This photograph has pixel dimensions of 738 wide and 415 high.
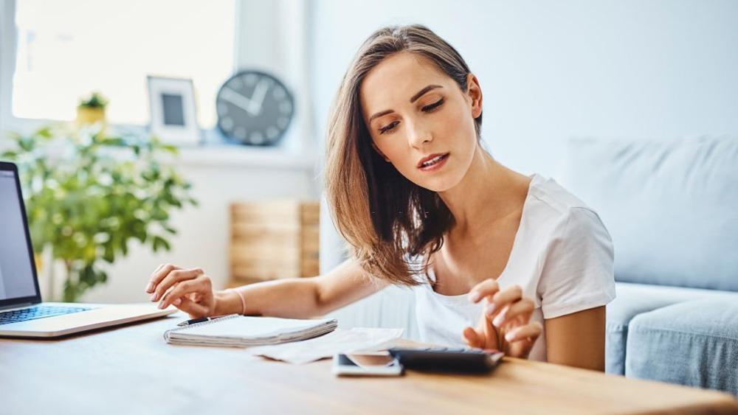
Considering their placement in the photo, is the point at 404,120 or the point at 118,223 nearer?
the point at 404,120

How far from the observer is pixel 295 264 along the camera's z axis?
10.6ft

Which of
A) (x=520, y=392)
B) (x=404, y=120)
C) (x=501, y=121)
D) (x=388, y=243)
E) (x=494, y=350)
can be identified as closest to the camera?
(x=520, y=392)

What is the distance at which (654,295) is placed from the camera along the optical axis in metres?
1.84

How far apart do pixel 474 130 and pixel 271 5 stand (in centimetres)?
298

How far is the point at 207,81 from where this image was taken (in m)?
3.73

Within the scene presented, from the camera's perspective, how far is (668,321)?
1579 mm

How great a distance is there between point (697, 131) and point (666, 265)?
540 millimetres

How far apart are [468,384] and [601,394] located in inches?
4.7

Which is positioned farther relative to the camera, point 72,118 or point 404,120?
point 72,118

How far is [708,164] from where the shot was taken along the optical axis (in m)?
2.13

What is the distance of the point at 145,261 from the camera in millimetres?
3314

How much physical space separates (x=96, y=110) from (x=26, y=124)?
0.95 feet

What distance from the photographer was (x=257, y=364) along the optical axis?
833 millimetres

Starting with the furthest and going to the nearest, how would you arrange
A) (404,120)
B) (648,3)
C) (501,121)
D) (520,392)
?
(501,121)
(648,3)
(404,120)
(520,392)

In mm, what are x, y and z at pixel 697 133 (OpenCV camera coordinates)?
(1026, -230, 2430)

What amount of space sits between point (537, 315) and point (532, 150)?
6.12ft

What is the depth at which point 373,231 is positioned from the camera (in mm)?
1334

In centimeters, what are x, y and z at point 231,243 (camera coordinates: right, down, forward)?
(-64, 17, 359)

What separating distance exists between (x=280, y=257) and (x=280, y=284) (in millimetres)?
1920

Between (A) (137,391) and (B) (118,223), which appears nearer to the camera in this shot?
(A) (137,391)

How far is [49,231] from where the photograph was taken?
256 centimetres

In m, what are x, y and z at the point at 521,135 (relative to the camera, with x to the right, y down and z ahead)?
(0.58, -0.28, 2.97)
